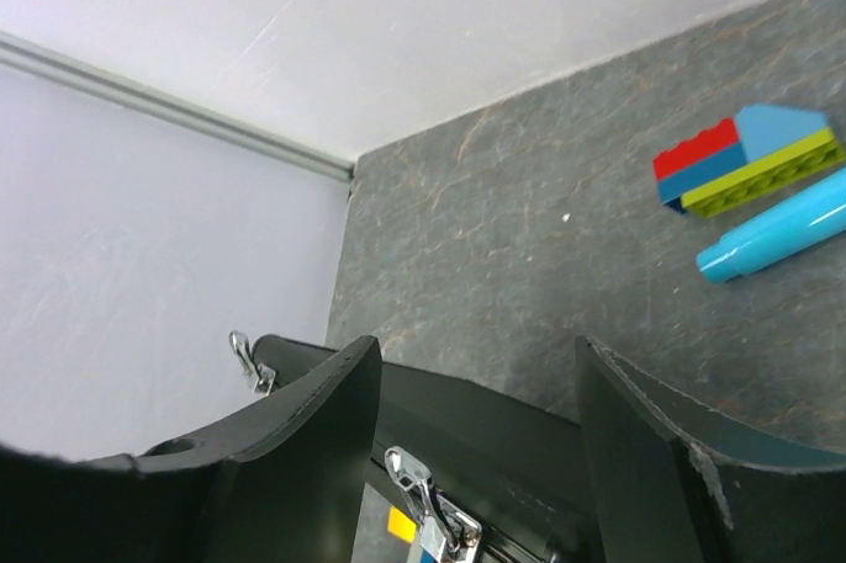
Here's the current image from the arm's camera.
**Horizontal alignment with the yellow block @ (817, 152) requires moving which way, left or right? Return JSON.**
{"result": "right"}

**In the direction the gripper is pointing, how far off is the yellow block @ (817, 152) (inches)? Return JSON.**
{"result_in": 7.3}

